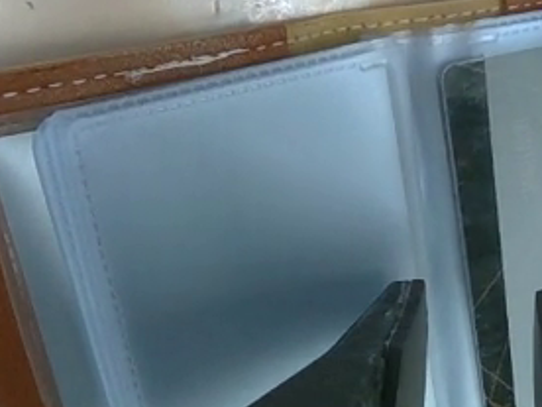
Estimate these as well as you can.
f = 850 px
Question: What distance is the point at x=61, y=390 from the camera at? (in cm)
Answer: 13 centimeters

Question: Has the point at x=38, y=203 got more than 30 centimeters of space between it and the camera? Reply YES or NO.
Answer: NO

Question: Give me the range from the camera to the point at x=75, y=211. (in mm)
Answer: 128 millimeters

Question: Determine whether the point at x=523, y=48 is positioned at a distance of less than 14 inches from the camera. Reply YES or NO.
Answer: YES

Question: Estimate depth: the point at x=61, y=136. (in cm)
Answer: 13 centimeters

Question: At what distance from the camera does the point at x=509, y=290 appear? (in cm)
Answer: 16 centimeters

